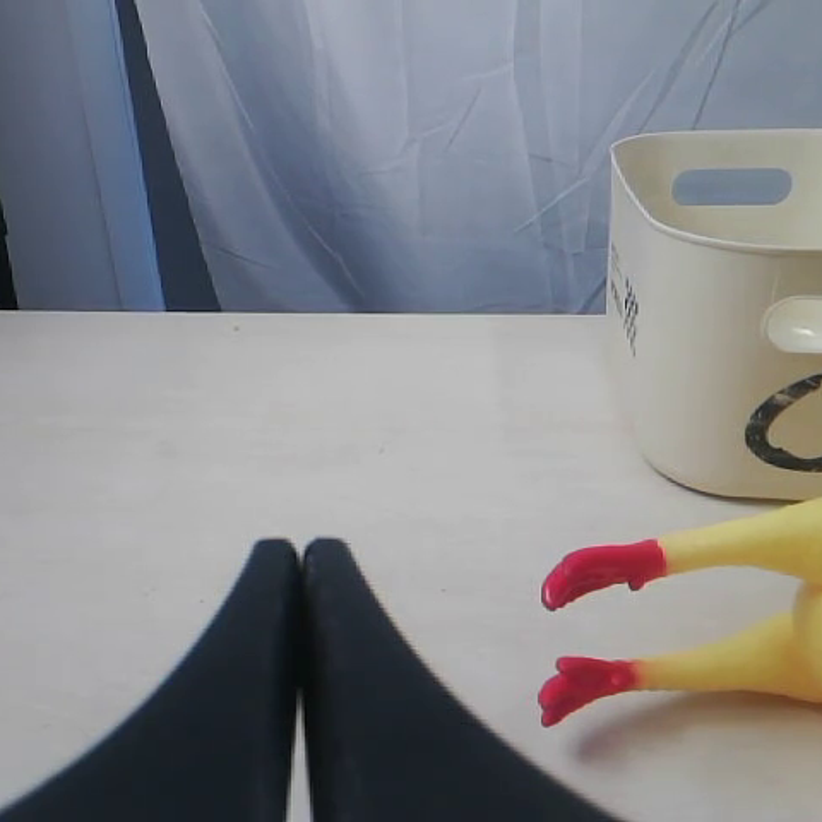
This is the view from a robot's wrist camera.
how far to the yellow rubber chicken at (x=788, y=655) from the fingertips 279 mm from the fingertips.
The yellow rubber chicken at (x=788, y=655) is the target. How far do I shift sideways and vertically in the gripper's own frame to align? Go 182 mm right and 138 mm down.
